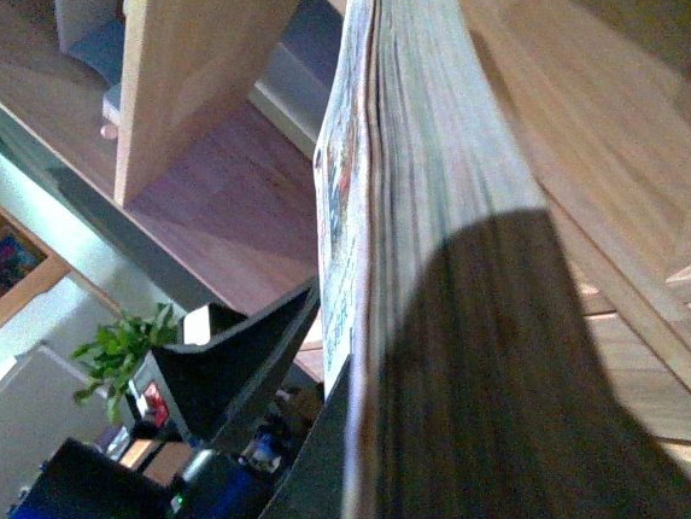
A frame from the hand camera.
Query: Which of the spot at pixel (x=233, y=164) and the spot at pixel (x=668, y=267) is the camera farther from?
Result: spot at pixel (x=233, y=164)
Query: What depth does the camera see the spot at pixel (x=192, y=88) at? Use centimetres. Just the number.
Result: 52.2
Query: I'm wondering how far the spot at pixel (x=154, y=388) is from the spot at pixel (x=217, y=347). Use centimetres. Just the number.
Result: 3.9
